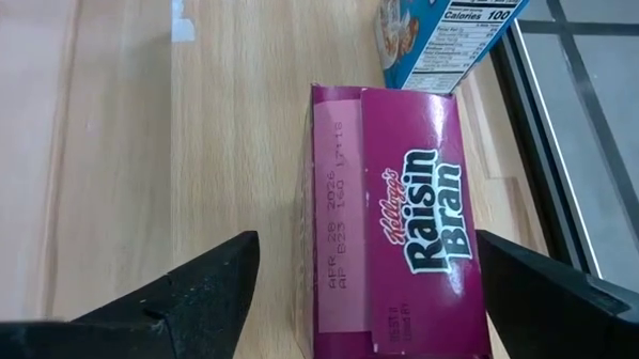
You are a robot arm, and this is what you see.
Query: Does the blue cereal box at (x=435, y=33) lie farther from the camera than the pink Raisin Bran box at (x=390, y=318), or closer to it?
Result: farther
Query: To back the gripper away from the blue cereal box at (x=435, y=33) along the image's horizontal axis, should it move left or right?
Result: left
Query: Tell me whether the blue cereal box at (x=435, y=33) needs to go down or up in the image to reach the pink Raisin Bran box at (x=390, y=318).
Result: down
